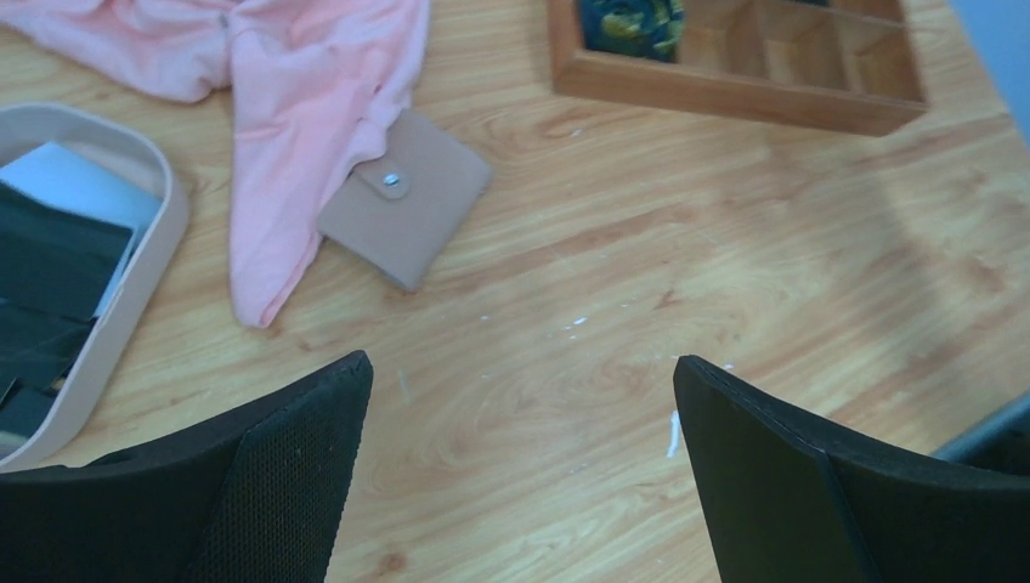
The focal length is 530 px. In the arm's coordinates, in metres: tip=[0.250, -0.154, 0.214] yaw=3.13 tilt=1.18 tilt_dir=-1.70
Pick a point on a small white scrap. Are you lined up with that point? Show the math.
Small white scrap: at (671, 456)
Spot straight below the gripper: (442, 411)
Gap right in the image ≈ 0.165 m
Gap up in the image ≈ -0.026 m
Image right, in the arm's axes = (cos(yaw), sin(yaw)) = (cos(3.13), sin(3.13)) = (-1.000, 0.012)
Image up, in the arm's axes = (-sin(yaw), cos(yaw)) = (-0.012, -1.000)
Move = gap right · image right + gap up · image up = 0.165 · (-1.000, 0.012) + (-0.026) · (-0.012, -1.000) = (-0.165, 0.028) m
New position = tip + move = (0.250, -0.154) + (-0.165, 0.028) = (0.085, -0.126) m
Length of the move = √((-0.165)² + 0.028²) = 0.167 m
Lined up (within 0.02 m)? 0.167 ≥ 0.02, so no
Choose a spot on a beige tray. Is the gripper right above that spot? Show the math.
Beige tray: at (37, 124)
Spot straight below the gripper: (442, 411)
Gap right in the image ≈ -0.240 m
Gap up in the image ≈ 0.145 m
Image right, in the arm's axes = (cos(yaw), sin(yaw)) = (cos(3.13), sin(3.13)) = (-1.000, 0.012)
Image up, in the arm's axes = (-sin(yaw), cos(yaw)) = (-0.012, -1.000)
Move = gap right · image right + gap up · image up = -0.240 · (-1.000, 0.012) + 0.145 · (-0.012, -1.000) = (0.238, -0.148) m
New position = tip + move = (0.250, -0.154) + (0.238, -0.148) = (0.488, -0.302) m
Length of the move = √(0.238² + (-0.148)²) = 0.280 m
Lined up (within 0.02 m)? 0.280 ≥ 0.02, so no
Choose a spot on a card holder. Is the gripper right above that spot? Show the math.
Card holder: at (395, 213)
Spot straight below the gripper: (442, 411)
Gap right in the image ≈ -0.041 m
Gap up in the image ≈ 0.122 m
Image right, in the arm's axes = (cos(yaw), sin(yaw)) = (cos(3.13), sin(3.13)) = (-1.000, 0.012)
Image up, in the arm's axes = (-sin(yaw), cos(yaw)) = (-0.012, -1.000)
Move = gap right · image right + gap up · image up = -0.041 · (-1.000, 0.012) + 0.122 · (-0.012, -1.000) = (0.040, -0.122) m
New position = tip + move = (0.250, -0.154) + (0.040, -0.122) = (0.290, -0.276) m
Length of the move = √(0.040² + (-0.122)²) = 0.128 m
Lined up (within 0.02 m)? 0.128 ≥ 0.02, so no
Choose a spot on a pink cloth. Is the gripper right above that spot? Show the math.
Pink cloth: at (316, 60)
Spot straight below the gripper: (442, 411)
Gap right in the image ≈ -0.101 m
Gap up in the image ≈ 0.217 m
Image right, in the arm's axes = (cos(yaw), sin(yaw)) = (cos(3.13), sin(3.13)) = (-1.000, 0.012)
Image up, in the arm's axes = (-sin(yaw), cos(yaw)) = (-0.012, -1.000)
Move = gap right · image right + gap up · image up = -0.101 · (-1.000, 0.012) + 0.217 · (-0.012, -1.000) = (0.098, -0.218) m
New position = tip + move = (0.250, -0.154) + (0.098, -0.218) = (0.348, -0.372) m
Length of the move = √(0.098² + (-0.218)²) = 0.239 m
Lined up (within 0.02 m)? 0.239 ≥ 0.02, so no
